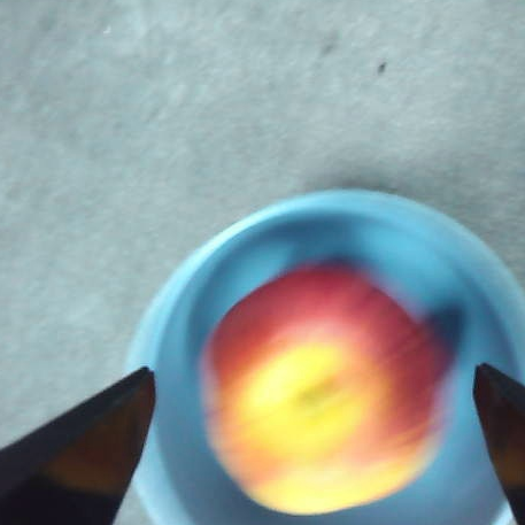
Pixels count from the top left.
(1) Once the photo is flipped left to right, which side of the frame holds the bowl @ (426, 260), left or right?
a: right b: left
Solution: b
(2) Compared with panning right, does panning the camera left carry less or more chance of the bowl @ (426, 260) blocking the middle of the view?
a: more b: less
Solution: b
